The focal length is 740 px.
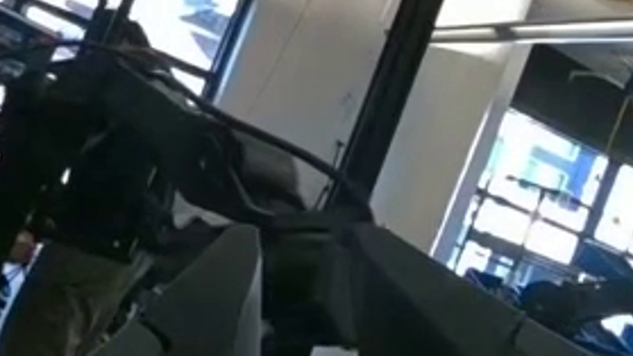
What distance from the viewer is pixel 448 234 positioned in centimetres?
468.7

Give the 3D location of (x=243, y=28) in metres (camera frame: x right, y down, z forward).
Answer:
(-0.483, -0.985, 4.763)

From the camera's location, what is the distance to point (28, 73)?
58.2cm

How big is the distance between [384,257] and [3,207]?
23.62 inches

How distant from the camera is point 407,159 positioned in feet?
15.93

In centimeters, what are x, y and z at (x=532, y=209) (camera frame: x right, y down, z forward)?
(145.6, 20.9, 520.8)

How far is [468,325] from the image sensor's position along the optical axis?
76 mm

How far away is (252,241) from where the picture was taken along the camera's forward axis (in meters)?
0.10

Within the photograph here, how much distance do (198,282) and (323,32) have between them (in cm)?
493.9

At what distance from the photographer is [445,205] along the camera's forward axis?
184.20 inches

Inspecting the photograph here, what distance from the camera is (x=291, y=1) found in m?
4.84

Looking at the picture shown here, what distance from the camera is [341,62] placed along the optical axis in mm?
4972

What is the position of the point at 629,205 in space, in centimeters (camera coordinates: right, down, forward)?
(219.1, 18.2, 543.0)

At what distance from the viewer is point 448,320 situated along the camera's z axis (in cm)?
7.7
